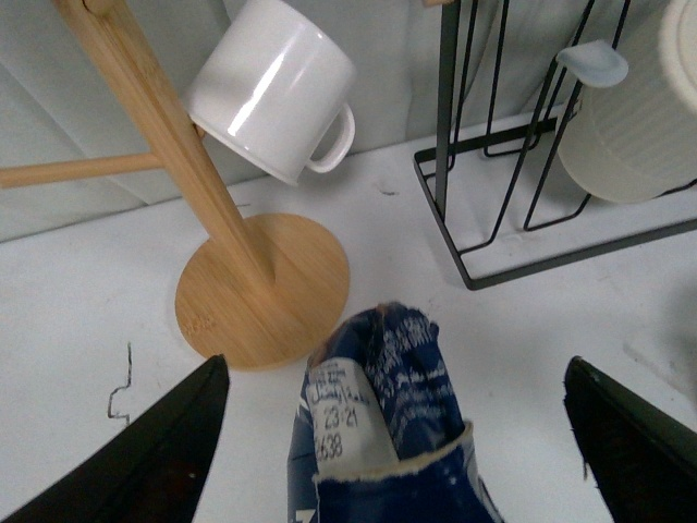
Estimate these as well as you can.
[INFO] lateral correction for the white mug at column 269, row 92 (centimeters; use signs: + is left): 4.4
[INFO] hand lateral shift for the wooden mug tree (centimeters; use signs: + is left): 6.7
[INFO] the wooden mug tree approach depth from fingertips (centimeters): 17.4
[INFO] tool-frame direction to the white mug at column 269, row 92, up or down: up
